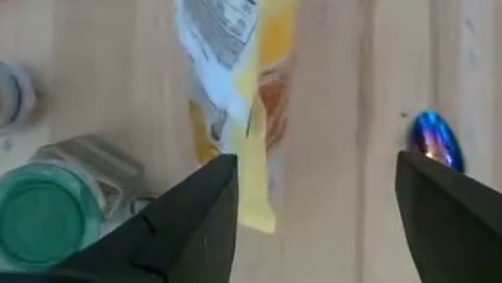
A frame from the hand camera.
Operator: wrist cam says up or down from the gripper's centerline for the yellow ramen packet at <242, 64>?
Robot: up
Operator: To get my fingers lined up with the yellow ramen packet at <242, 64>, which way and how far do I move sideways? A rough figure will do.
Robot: 18 mm left
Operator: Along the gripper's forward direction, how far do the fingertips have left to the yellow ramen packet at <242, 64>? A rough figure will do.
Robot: around 32 mm
